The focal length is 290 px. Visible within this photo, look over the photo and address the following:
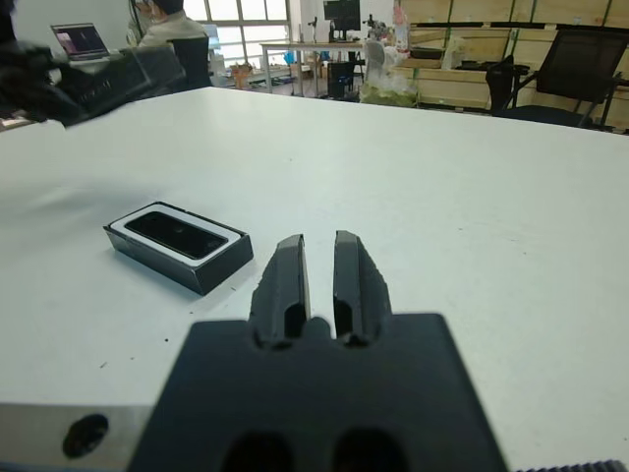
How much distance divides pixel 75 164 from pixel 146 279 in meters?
0.335

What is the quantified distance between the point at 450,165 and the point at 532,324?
0.809 ft

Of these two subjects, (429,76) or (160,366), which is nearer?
(160,366)

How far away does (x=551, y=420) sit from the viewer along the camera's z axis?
0.124m

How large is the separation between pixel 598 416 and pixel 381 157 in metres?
0.334

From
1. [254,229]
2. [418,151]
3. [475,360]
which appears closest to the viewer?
[475,360]

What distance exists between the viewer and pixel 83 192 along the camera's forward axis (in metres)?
0.332

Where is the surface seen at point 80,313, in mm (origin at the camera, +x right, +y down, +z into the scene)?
(-154, 38, 181)

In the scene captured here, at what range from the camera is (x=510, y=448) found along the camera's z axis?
0.116 meters

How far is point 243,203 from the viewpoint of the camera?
0.299m

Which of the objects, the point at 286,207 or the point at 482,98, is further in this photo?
the point at 482,98

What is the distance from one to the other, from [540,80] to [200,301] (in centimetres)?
243.1

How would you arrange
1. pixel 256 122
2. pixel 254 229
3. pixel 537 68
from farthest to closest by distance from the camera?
pixel 537 68
pixel 256 122
pixel 254 229

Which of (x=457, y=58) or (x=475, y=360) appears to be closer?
(x=475, y=360)

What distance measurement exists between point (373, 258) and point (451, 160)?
23.3cm

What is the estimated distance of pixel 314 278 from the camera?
20.3cm

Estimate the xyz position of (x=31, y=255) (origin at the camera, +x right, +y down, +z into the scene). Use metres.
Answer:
(-0.239, 0.002, 0.233)

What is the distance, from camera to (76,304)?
18.7cm

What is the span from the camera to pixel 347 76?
339.3 centimetres

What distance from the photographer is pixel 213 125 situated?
1.807 feet

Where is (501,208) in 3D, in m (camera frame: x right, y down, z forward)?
(0.166, -0.041, 0.274)

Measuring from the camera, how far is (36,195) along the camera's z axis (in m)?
0.330

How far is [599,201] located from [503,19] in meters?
2.576
